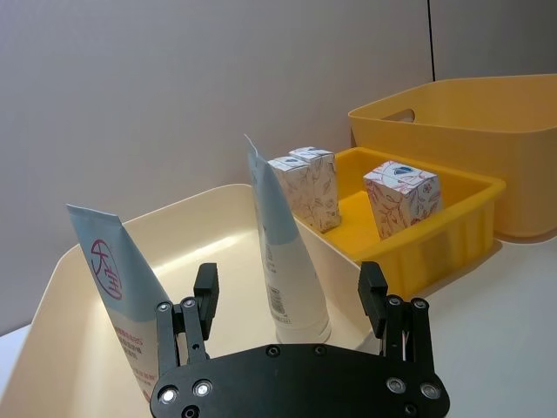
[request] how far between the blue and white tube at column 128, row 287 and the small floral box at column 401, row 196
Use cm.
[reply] 21.5
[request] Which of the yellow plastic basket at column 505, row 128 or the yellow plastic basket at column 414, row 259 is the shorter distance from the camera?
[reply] yellow plastic basket at column 414, row 259
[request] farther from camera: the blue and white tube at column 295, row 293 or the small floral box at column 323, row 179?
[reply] small floral box
